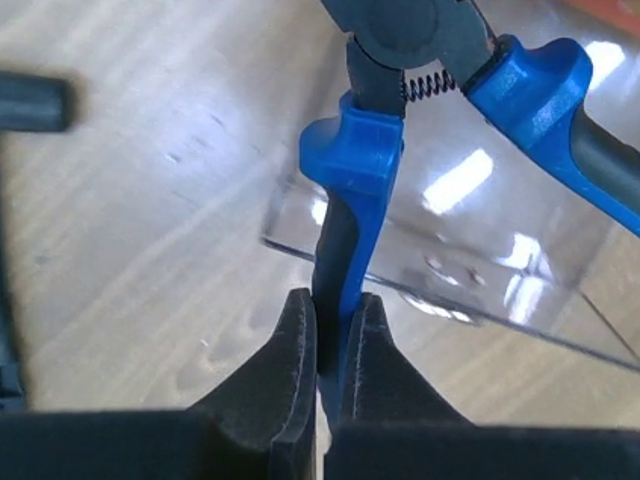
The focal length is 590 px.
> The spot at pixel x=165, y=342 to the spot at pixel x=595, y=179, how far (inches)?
9.3 inches.
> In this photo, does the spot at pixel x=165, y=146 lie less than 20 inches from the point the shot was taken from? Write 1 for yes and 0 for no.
1
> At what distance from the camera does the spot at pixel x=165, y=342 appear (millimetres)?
294 millimetres.
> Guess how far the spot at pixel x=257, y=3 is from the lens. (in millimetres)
239 millimetres.
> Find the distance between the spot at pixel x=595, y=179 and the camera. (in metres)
0.102 metres.
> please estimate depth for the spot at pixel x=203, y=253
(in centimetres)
27.7 centimetres.
